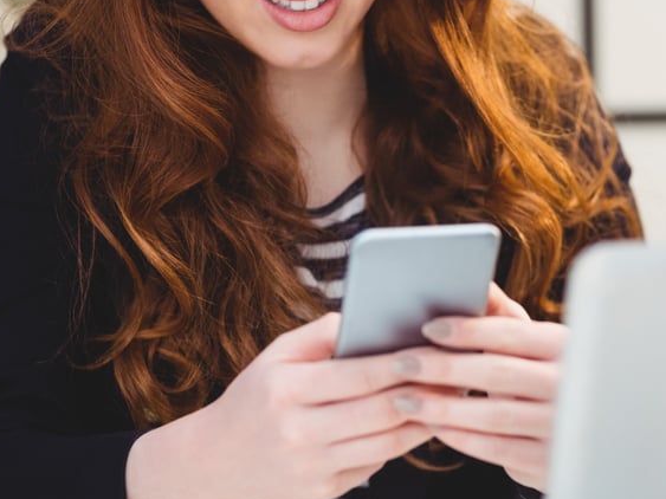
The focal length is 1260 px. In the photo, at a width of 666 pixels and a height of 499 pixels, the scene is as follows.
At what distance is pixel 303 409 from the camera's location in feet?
2.83

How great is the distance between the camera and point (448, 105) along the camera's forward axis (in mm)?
1395

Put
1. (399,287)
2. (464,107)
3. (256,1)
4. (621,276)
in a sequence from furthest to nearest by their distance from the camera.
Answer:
(464,107) → (256,1) → (399,287) → (621,276)

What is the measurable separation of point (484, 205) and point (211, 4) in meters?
0.36

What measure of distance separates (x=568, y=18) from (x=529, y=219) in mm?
1244

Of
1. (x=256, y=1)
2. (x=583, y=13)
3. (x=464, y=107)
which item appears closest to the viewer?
(x=256, y=1)

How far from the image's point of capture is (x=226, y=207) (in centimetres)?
128

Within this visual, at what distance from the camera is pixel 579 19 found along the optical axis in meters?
2.48

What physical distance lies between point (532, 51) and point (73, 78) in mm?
541

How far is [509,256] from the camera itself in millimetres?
1344

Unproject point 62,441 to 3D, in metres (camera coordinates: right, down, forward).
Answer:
(-0.22, 0.16, 1.06)

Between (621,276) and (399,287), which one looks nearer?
(621,276)

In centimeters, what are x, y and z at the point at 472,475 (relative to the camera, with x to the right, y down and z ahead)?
(14, 23, 130)

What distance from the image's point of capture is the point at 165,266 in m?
1.21

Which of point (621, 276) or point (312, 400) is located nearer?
point (621, 276)

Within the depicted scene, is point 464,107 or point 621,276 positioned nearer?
point 621,276

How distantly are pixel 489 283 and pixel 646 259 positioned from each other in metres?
0.31

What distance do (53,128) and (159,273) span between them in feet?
0.61

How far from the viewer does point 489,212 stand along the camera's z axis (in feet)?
4.41

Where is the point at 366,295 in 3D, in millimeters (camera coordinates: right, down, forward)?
(20, 28, 779)

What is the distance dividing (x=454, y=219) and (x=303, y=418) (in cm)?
53

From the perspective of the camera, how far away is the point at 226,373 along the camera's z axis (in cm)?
125

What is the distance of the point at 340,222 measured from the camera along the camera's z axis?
1.34 m
